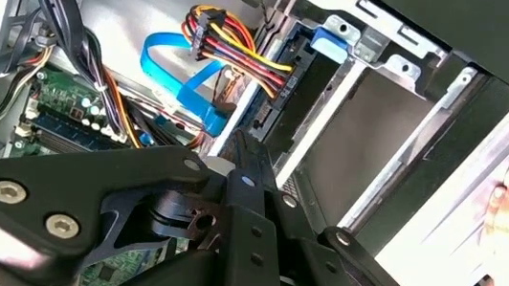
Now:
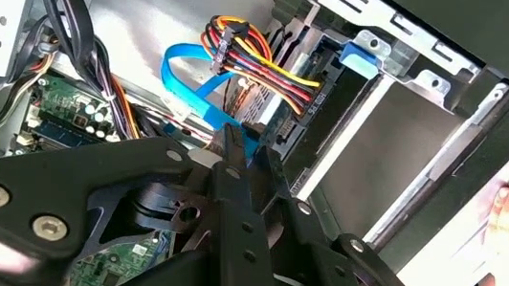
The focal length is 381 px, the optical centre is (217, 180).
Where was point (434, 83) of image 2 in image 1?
[404, 68]
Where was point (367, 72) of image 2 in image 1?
[338, 56]
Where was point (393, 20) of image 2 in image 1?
[358, 4]
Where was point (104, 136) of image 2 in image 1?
[99, 128]
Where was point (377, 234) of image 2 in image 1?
[353, 219]
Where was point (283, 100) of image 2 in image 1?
[259, 86]
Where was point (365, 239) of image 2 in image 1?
[342, 225]
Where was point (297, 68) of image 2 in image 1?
[272, 54]
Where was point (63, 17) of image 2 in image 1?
[54, 9]
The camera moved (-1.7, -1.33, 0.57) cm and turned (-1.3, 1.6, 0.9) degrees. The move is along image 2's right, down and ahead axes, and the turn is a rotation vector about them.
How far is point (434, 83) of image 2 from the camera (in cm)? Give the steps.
Same point in image 1: (404, 68)
Lens distortion: small
Without the rotation = (404, 68) rotated by (1.3, -1.6, -0.9) degrees = (390, 57)
Disparity in x = 390 - 434 = -44 px
Pixels from centre = 390 - 217 = 173 px
Depth = (focal length * move right - pixels from centre * move ahead) / disparity = (381 * (-1.7) - 173 * 0.57) / (-44) = (-647.7 - 98.61) / (-44) = -746.31 / (-44) = 17.0 cm
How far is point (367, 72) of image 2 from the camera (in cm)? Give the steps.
Same point in image 1: (338, 56)
Lens distortion: small
Without the rotation = (338, 56) rotated by (1.3, -1.6, -0.9) degrees = (325, 46)
Disparity in x = 325 - 367 = -42 px
Pixels from centre = 325 - 217 = 108 px
Depth = (focal length * move right - pixels from centre * move ahead) / disparity = (381 * (-1.7) - 108 * 0.57) / (-42) = (-647.7 - 61.56) / (-42) = -709.26 / (-42) = 16.9 cm
